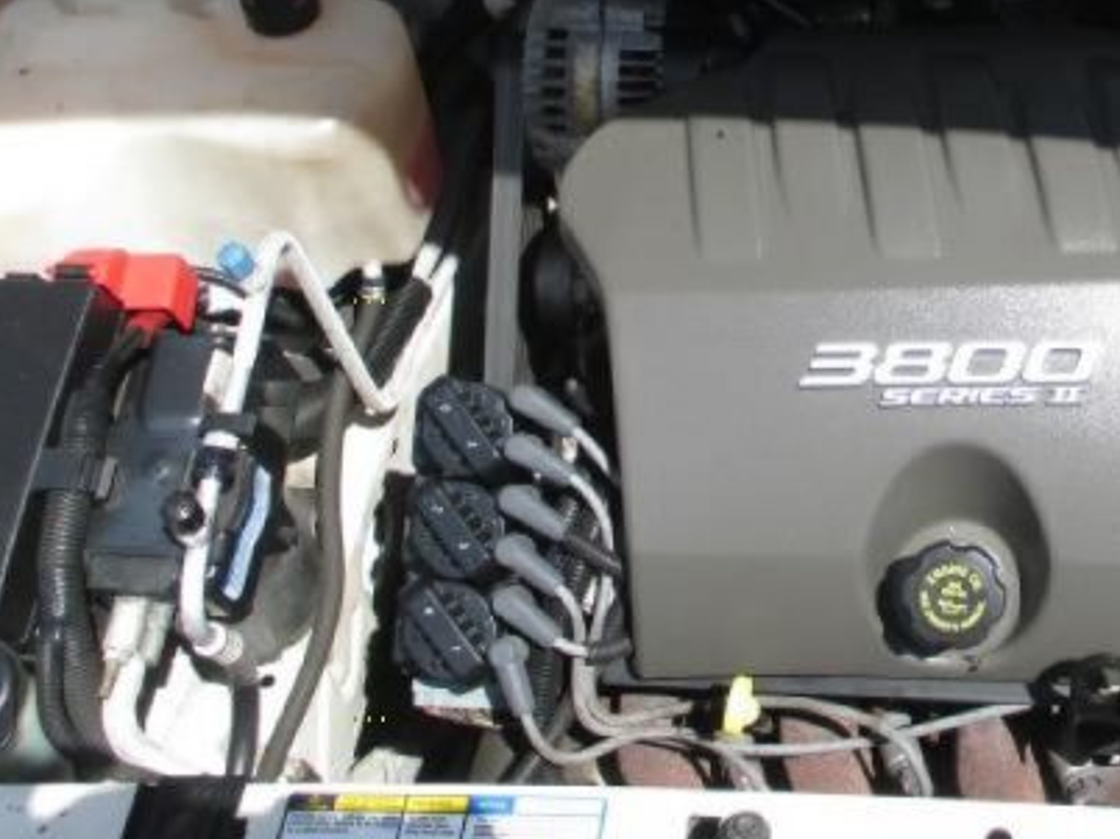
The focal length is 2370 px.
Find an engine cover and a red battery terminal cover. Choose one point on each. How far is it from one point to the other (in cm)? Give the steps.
Engine cover: at (996, 330), depth ≈ 147.6 cm
Red battery terminal cover: at (140, 285), depth ≈ 151.8 cm
Difference across the image ≈ 54.7 cm
Depth difference = 151.8 - 147.6 = 4.2 cm
Distance = √(difference across the image² + depth difference²) = √(54.7² + 4.2²) = 54.9 cm
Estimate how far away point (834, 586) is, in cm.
146.6
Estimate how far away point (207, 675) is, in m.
1.52
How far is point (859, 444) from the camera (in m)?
1.47
